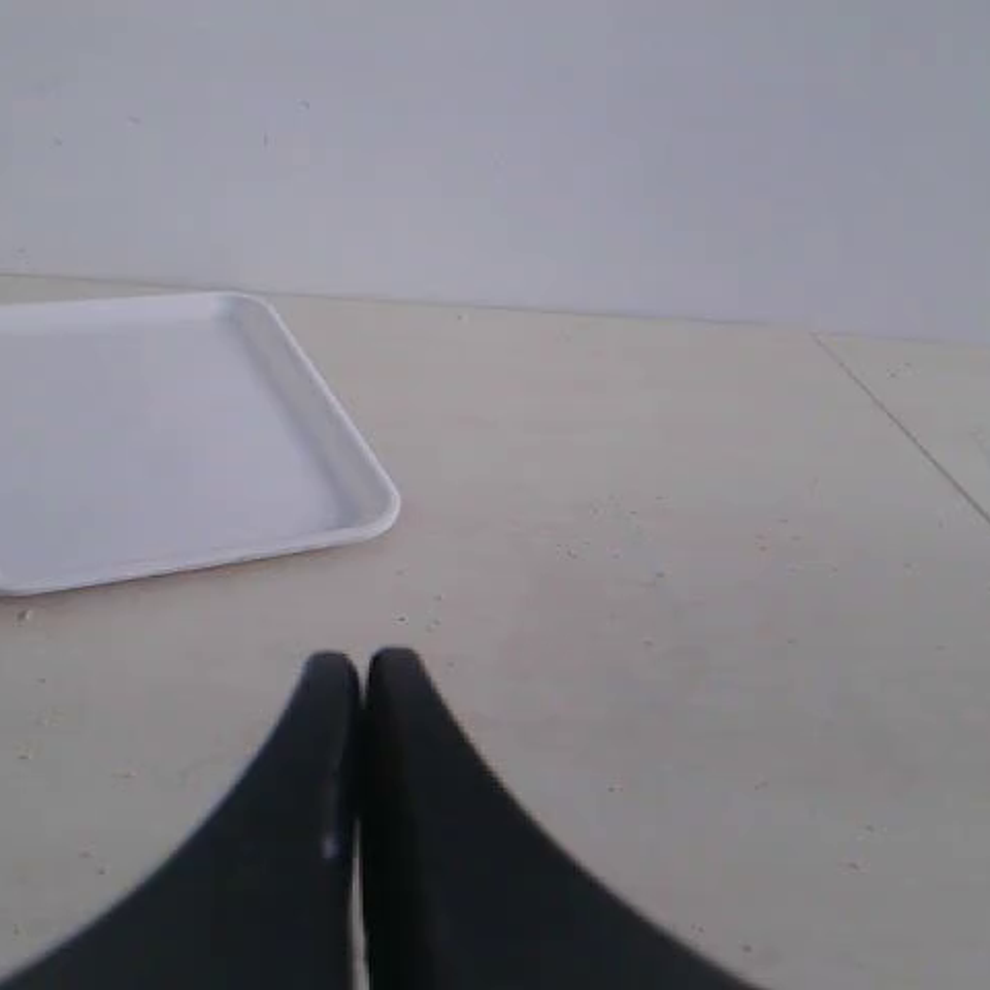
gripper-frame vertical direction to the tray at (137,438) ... Down.
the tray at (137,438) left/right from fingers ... 0.11 m left.
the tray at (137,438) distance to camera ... 0.51 m.
